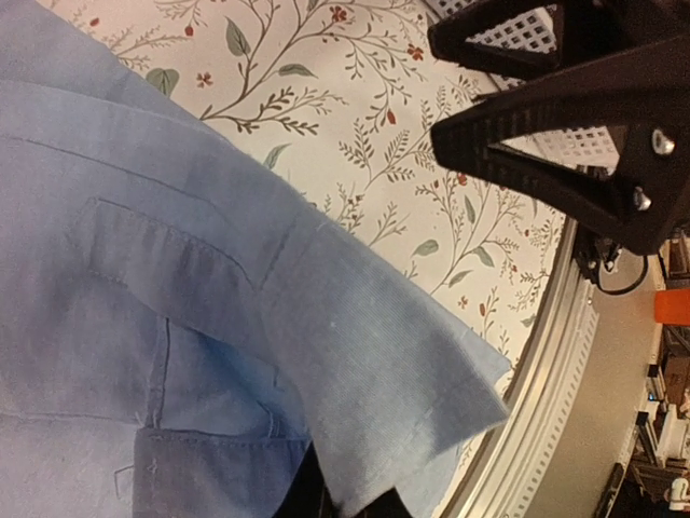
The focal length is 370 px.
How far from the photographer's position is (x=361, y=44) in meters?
0.25

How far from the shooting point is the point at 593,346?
39.7cm

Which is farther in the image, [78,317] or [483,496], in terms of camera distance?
[483,496]

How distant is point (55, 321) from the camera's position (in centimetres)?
13.0

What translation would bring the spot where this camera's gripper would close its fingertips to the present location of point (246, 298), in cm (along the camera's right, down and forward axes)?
(-4.2, -3.3, 6.1)

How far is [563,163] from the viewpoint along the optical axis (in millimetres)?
346

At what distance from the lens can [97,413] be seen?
13.6 cm

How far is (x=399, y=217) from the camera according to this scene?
249 millimetres

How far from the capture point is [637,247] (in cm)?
8.7

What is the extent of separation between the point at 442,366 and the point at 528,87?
0.235 ft

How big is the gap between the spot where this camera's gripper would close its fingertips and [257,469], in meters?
0.10

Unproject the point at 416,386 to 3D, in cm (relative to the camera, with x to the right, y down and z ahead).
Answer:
(1.7, 3.0, 8.0)

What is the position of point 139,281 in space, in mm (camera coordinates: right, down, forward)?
(-94, 13, 154)

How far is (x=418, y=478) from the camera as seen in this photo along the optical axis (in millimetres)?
239

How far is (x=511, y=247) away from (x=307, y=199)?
0.668ft

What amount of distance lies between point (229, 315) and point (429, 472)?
20.3 cm

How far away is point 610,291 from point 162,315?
1.817 ft

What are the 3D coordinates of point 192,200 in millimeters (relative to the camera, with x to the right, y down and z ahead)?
(-68, -25, 158)

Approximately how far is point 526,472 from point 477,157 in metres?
0.37

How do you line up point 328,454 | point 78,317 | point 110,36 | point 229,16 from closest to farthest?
point 328,454, point 78,317, point 110,36, point 229,16

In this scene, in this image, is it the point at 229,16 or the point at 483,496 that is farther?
the point at 483,496

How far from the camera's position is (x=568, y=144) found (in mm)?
315

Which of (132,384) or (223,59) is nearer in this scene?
(132,384)

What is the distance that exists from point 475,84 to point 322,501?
1.171 feet

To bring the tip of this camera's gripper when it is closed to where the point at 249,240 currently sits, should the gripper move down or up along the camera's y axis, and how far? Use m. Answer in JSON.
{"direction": "up", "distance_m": 0.058}

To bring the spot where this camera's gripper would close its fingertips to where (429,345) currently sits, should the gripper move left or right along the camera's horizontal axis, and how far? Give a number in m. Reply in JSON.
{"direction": "right", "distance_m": 0.021}

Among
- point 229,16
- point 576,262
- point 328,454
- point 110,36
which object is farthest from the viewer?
point 576,262
